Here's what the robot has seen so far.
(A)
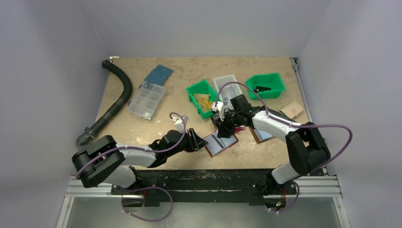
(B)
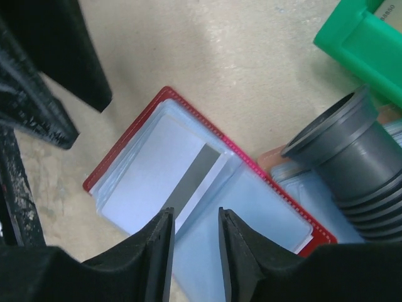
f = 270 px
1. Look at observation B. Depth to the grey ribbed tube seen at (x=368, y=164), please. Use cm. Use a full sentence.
The picture puts the grey ribbed tube seen at (x=368, y=164) at a depth of 12.6 cm.
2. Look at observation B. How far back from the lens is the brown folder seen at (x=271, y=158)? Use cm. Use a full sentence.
The range from the camera to the brown folder seen at (x=271, y=158) is 18.8 cm.
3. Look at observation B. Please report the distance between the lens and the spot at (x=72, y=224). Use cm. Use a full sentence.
The depth of the spot at (x=72, y=224) is 22.4 cm.
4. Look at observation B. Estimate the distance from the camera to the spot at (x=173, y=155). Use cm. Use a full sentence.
The camera is separated from the spot at (x=173, y=155) by 18.9 cm.
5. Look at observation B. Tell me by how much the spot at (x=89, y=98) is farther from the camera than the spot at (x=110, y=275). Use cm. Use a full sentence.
The offset in depth of the spot at (x=89, y=98) relative to the spot at (x=110, y=275) is 12.7 cm.
